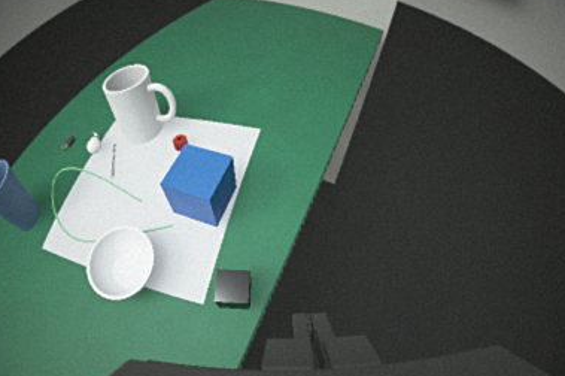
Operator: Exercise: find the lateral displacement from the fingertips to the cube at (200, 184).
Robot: left by 10.8 cm
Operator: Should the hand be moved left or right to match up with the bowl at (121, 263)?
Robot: left
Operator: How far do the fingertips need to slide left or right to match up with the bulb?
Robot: left by 31.8 cm
